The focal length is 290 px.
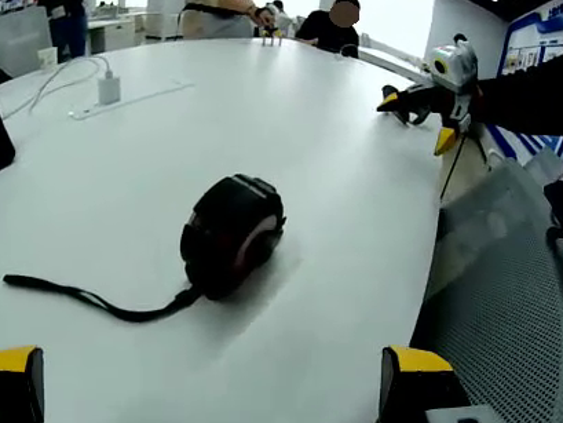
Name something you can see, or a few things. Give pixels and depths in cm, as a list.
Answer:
- tape measure (233,234): 18.7 cm
- table (222,88): 65.2 cm

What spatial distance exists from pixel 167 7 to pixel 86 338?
256.08 inches

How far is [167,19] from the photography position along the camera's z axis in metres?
4.59

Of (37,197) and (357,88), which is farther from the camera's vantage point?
(357,88)

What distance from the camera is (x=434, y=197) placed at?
45.9 cm

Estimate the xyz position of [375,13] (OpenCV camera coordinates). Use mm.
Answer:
(1761, -3271, 3913)

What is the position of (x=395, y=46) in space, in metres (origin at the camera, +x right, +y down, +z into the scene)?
(2.016, -2.660, 3.996)

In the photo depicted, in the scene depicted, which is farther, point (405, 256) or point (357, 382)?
point (405, 256)

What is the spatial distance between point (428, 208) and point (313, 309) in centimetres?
29.0

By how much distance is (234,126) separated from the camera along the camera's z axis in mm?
492

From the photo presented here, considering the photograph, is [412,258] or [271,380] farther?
[412,258]

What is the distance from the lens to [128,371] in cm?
16.0

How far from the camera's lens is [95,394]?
137mm

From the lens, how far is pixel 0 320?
142 millimetres

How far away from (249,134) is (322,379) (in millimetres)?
390

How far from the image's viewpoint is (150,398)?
0.493 feet

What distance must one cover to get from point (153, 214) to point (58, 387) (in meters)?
0.20

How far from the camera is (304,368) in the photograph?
0.20 m
